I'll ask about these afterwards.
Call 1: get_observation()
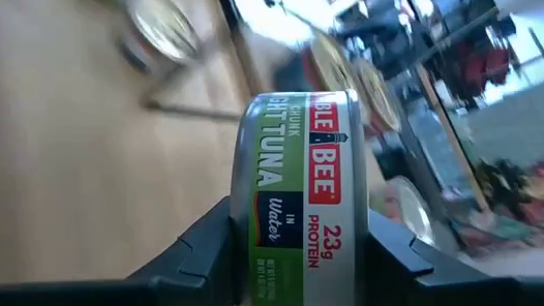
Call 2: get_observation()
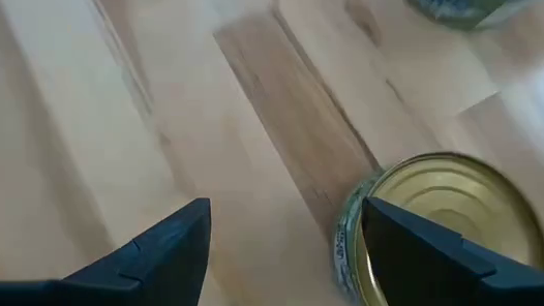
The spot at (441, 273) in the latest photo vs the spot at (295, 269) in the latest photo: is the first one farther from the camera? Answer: No
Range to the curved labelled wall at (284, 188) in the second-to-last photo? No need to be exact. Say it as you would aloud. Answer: Three inches
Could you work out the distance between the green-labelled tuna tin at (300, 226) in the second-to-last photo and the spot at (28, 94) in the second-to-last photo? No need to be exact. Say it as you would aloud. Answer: Eleven inches
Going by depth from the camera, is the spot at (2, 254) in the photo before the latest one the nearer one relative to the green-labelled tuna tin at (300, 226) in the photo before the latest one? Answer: No
